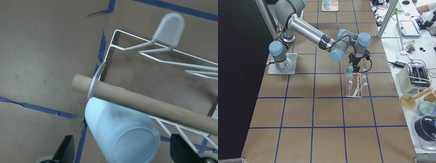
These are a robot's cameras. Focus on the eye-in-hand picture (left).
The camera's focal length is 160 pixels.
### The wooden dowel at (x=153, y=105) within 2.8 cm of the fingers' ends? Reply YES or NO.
NO

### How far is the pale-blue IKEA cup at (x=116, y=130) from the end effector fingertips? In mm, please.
21

